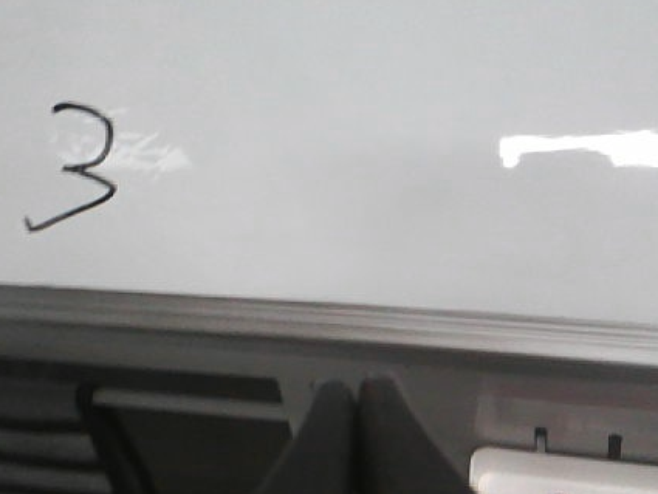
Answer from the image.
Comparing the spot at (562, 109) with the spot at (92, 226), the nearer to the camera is the spot at (562, 109).
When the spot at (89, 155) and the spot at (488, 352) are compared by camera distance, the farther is the spot at (89, 155).
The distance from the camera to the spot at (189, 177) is 37.3 cm.
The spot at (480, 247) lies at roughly 33.4 cm from the camera.
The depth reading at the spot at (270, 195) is 36.1 cm.
